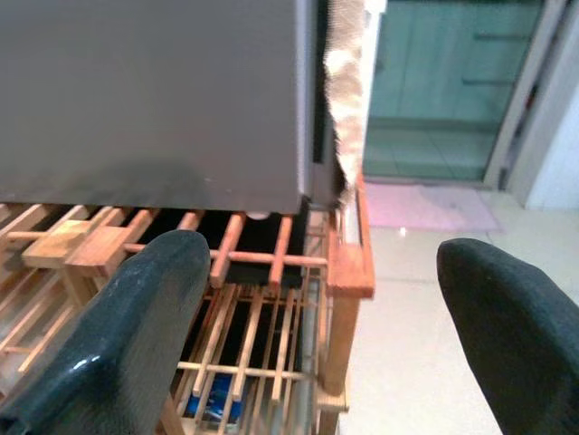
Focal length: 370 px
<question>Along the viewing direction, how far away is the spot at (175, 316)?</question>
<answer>Approx. 3.0 inches</answer>
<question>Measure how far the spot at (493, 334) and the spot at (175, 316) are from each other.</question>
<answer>Approx. 2.6 inches</answer>
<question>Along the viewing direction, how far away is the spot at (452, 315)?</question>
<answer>Approx. 3.8 inches</answer>
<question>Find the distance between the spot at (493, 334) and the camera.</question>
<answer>Approx. 3.0 inches</answer>
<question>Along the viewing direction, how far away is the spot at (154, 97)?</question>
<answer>Approx. 12.0 inches</answer>
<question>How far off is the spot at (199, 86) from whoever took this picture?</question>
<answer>Approx. 11.6 inches</answer>
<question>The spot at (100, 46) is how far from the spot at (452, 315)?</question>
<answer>Approx. 12.5 inches</answer>
